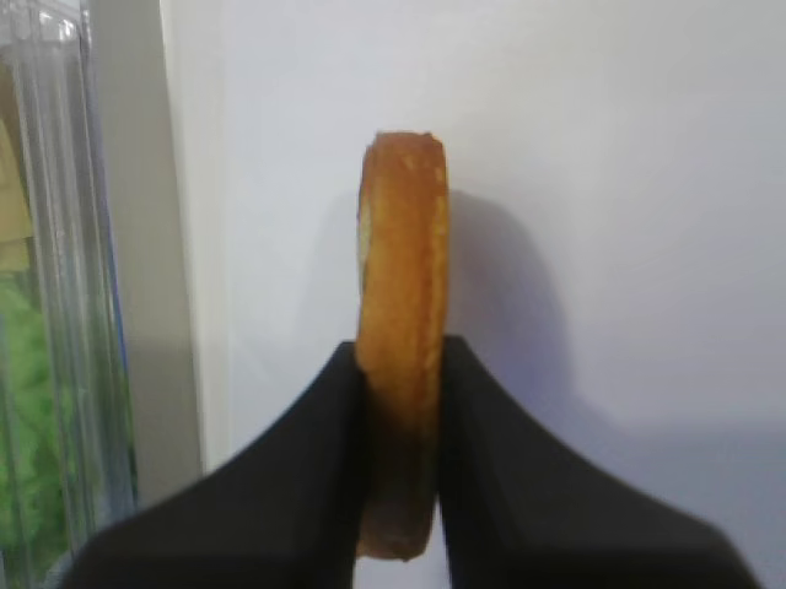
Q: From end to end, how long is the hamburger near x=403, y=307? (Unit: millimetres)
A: It measures roughly 80mm.
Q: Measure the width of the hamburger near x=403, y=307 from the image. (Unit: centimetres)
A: My estimate is 1.5cm.
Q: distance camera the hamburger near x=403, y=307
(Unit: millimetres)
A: Somewhere near 102mm.
